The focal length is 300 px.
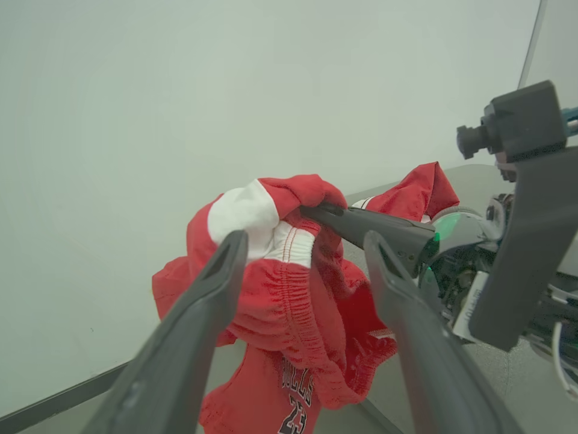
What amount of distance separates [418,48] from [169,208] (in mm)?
844

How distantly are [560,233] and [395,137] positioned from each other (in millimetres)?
915

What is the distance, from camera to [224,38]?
0.551 metres

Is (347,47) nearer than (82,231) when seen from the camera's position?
No

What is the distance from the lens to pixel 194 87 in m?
0.552

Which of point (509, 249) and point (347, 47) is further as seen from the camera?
point (347, 47)

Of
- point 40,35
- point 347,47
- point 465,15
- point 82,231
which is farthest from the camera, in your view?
point 465,15

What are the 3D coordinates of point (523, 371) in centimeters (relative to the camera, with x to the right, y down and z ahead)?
(32.3, 21.2, 36.5)

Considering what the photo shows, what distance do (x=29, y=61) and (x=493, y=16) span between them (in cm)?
141.7

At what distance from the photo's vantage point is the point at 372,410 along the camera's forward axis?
52.9 centimetres

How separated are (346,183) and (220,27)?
1.727ft

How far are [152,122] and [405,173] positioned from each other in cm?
87.7

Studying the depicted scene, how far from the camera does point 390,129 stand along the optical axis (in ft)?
3.056

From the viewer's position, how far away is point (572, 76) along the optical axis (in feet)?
3.291

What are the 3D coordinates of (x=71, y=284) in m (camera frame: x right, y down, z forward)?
(-0.395, 0.122, 0.533)

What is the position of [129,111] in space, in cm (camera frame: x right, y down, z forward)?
(-26.6, -17.8, 50.4)

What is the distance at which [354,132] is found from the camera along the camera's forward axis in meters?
0.840

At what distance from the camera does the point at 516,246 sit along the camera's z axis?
0.128 meters

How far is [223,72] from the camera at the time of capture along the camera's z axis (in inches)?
22.52

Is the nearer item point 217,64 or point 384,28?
point 217,64

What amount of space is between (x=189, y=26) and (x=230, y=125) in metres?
0.182

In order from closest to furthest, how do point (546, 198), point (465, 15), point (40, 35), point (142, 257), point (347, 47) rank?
point (546, 198) < point (40, 35) < point (142, 257) < point (347, 47) < point (465, 15)

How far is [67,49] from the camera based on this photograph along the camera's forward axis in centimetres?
42.8
